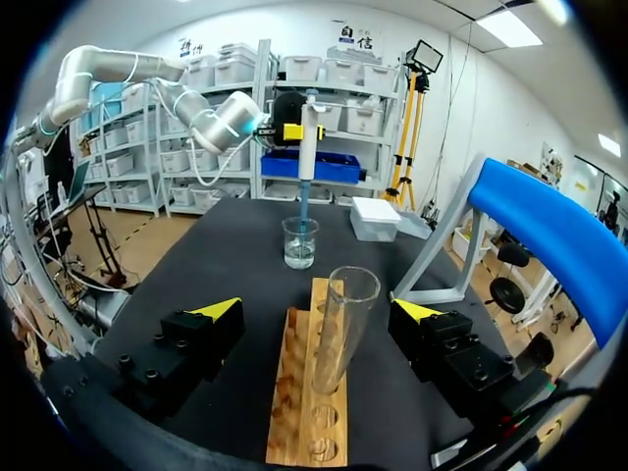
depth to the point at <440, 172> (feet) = 7
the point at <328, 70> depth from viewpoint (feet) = 4
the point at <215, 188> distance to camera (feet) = 6
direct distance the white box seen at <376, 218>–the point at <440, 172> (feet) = 8
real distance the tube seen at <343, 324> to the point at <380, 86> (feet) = 6
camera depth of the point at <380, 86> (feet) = 4
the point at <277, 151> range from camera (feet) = 7
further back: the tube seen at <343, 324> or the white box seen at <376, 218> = white box
